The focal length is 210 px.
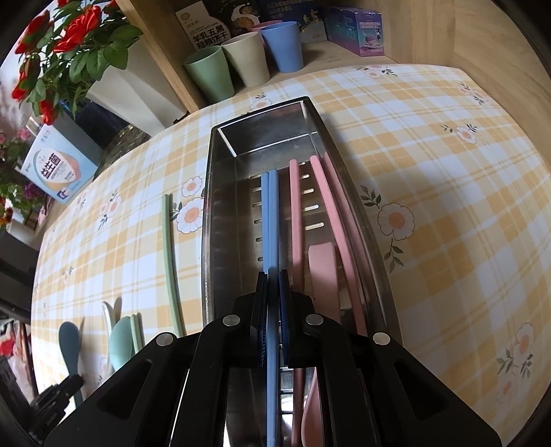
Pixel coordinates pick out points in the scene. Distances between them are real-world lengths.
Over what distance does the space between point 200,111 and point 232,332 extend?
33.7 centimetres

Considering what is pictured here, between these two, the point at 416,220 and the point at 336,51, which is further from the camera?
the point at 336,51

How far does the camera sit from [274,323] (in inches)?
4.48

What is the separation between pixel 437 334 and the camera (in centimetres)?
9.4

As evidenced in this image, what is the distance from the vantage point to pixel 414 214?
0.134 metres

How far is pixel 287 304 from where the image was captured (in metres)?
0.089

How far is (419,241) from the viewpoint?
0.408 feet

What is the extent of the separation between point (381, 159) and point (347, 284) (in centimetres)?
11.6

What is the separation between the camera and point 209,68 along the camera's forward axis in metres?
0.260

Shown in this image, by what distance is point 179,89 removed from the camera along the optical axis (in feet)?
0.840

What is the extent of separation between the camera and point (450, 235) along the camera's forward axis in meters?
0.118

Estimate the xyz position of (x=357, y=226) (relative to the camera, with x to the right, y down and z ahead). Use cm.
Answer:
(4.4, -0.1, 10.2)

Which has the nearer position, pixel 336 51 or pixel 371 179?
pixel 371 179

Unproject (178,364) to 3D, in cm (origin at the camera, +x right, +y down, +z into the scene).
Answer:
(-3.5, 5.0, 6.2)

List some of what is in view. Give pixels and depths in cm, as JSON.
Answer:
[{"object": "pink utensils", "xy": [336, 220], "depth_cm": 14.2}, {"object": "blue chopsticks", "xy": [269, 220], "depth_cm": 15.4}, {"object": "steel tray", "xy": [220, 213], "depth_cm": 14.8}]

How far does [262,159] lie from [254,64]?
0.799 ft

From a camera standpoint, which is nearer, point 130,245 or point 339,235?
point 339,235

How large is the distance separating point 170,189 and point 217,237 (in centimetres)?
13.0
